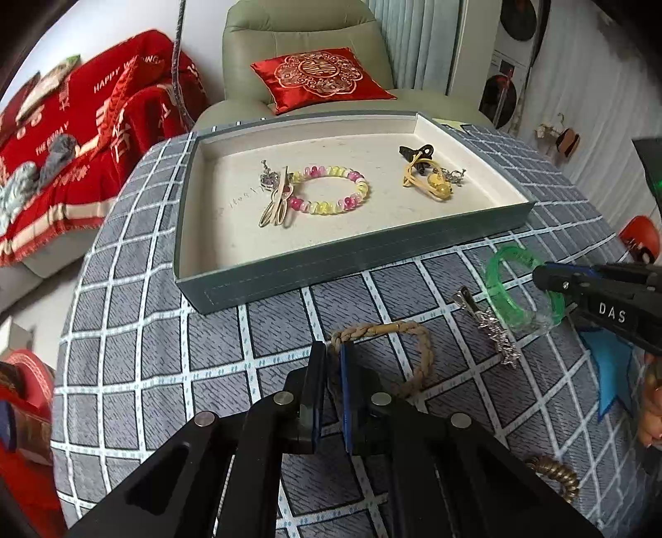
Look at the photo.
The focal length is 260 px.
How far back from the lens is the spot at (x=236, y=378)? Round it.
about 12 centimetres

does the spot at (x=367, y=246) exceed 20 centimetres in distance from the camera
no

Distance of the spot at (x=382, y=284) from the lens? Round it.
about 16 centimetres

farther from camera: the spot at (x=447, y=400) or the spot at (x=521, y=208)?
the spot at (x=521, y=208)

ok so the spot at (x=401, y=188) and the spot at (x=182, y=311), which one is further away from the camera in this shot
the spot at (x=401, y=188)

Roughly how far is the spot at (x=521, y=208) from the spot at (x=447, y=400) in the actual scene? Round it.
about 18 centimetres

